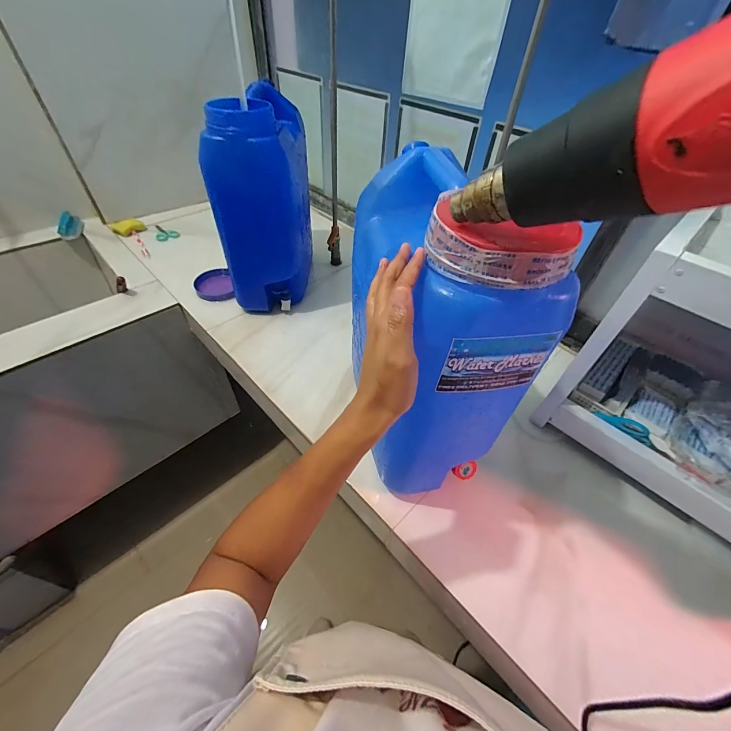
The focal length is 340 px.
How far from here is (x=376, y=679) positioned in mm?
186

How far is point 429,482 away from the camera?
20.01 inches

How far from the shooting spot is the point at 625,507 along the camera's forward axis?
554 mm

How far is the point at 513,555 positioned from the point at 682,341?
0.547 metres

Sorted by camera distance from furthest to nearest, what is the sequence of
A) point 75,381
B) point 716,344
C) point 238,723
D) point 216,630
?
point 75,381 → point 716,344 → point 216,630 → point 238,723

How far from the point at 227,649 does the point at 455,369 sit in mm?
271

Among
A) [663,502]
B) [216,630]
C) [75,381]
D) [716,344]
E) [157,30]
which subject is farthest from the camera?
[157,30]

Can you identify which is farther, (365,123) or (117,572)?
(117,572)

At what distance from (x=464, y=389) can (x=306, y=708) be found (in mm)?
262

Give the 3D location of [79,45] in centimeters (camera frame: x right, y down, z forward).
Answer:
(-75.9, -84.8, 89.2)

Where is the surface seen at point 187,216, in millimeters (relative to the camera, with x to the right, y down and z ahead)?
(-597, -500, 1130)

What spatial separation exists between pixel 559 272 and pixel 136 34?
4.379ft

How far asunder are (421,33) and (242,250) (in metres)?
0.612

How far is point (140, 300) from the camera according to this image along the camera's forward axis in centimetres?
85.2

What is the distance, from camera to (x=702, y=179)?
0.135 meters

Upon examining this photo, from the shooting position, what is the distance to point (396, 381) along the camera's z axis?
25.4cm

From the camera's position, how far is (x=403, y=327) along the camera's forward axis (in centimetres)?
24.6

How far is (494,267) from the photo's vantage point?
253 mm

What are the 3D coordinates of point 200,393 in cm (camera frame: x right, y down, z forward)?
(-52.2, 8.8, 106.1)

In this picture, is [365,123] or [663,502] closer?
[663,502]

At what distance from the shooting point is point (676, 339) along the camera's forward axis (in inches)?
26.34

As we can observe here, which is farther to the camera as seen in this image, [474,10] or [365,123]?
[365,123]

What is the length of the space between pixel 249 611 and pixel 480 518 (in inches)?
15.37
